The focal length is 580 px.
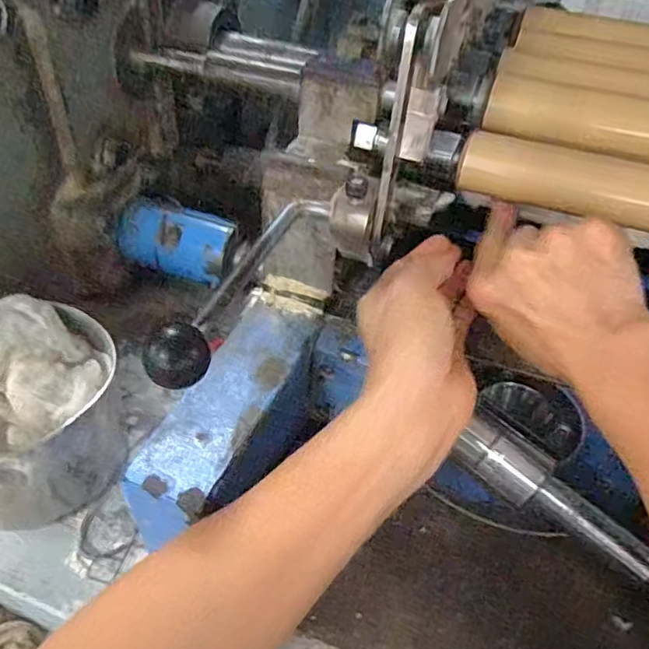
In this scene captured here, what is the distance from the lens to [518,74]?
38.7cm

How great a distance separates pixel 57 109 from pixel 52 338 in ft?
0.619

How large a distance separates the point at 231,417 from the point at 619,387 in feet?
0.649

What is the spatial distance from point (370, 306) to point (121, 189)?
0.294 metres

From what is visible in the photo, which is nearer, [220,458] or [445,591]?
[220,458]

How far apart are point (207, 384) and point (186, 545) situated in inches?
4.24

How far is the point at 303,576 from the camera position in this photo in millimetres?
243

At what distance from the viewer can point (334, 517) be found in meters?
0.248

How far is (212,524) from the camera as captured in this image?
250 millimetres

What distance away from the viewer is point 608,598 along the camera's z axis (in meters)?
0.343

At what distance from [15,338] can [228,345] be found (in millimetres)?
129

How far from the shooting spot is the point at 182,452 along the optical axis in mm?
296

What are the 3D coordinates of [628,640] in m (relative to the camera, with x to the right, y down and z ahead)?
(0.179, 0.187, 0.325)

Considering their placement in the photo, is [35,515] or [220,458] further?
[35,515]

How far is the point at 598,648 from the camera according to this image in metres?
0.322

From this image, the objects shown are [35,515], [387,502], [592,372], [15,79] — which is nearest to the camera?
[387,502]

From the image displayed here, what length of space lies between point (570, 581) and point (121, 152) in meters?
0.474

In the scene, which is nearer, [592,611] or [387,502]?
[387,502]

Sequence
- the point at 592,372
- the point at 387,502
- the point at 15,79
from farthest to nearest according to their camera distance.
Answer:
the point at 15,79, the point at 592,372, the point at 387,502

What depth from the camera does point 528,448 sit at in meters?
0.362

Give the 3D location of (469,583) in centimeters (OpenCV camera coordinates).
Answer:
(9.2, 16.5, 35.2)

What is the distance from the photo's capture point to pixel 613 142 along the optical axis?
14.13 inches

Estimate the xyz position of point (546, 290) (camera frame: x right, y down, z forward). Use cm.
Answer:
(11.2, -1.6, 30.1)
